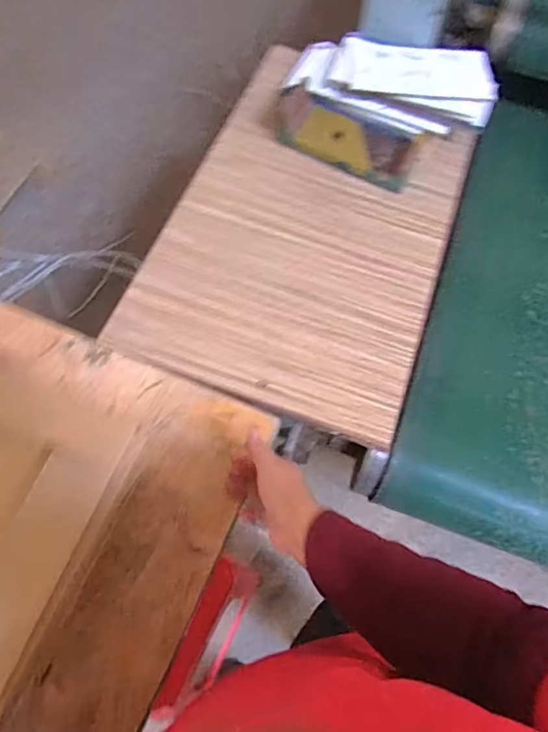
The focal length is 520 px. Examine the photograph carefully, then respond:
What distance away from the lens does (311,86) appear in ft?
2.91

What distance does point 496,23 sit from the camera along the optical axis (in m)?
0.94

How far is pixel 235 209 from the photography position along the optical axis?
837 mm

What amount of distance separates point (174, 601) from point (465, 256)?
0.70 m

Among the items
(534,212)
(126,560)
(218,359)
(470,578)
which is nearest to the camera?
(470,578)

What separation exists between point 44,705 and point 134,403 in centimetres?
32.2

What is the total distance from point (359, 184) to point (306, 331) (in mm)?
299

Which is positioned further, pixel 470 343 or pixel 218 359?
pixel 470 343

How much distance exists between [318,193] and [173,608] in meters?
0.65

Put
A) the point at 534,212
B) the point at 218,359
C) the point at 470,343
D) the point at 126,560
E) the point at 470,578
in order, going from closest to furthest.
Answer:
the point at 470,578
the point at 126,560
the point at 218,359
the point at 470,343
the point at 534,212

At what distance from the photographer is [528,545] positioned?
0.69 meters

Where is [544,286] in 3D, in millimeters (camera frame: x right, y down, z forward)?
(452, -133, 867)

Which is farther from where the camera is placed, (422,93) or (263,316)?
(422,93)

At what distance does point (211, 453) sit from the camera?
0.63m

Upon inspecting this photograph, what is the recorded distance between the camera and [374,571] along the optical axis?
0.42 meters

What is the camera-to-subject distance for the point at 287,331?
0.74m

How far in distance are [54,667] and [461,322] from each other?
71.0 centimetres

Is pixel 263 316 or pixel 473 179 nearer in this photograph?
pixel 263 316

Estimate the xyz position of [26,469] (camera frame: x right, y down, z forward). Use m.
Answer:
(-0.194, 0.081, 0.407)

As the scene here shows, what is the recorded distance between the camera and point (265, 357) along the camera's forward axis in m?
0.72

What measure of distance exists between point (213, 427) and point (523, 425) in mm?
445

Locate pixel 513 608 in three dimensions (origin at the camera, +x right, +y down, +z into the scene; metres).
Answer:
(0.171, 0.173, 0.369)

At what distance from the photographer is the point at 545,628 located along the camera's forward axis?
355mm
